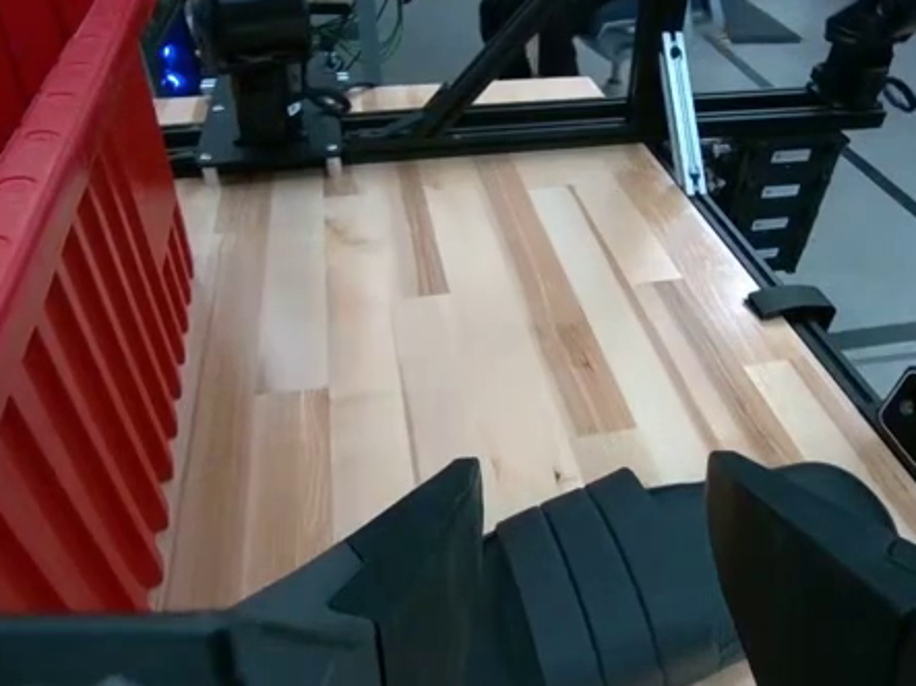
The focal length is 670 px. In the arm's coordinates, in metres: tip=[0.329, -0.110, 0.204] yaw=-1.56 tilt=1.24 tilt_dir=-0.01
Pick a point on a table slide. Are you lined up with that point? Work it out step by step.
Table slide: at (596, 591)
Going straight down, the gripper lands: below the image
Offset right in the image ~ 0.022 m
Offset up in the image ~ 0.085 m
Image right, in the arm's axes = (cos(yaw), sin(yaw)) = (cos(-1.56), sin(-1.56)) = (0.011, -1.000)
Image up, in the arm's axes = (-sin(yaw), cos(yaw)) = (1.000, 0.011)
Move = offset right * image right + offset up * image up = 0.022 * (0.011, -1.000) + 0.085 * (1.000, 0.011) = (0.085, -0.021) m
Goal = tip + move = (0.329, -0.110) + (0.085, -0.021) = (0.414, -0.131) m
Length of the move = sqrt(0.085**2 + (-0.021)**2) = 0.088 m
Lined up (within 0.02 m)? 0.088 >= 0.02, so no
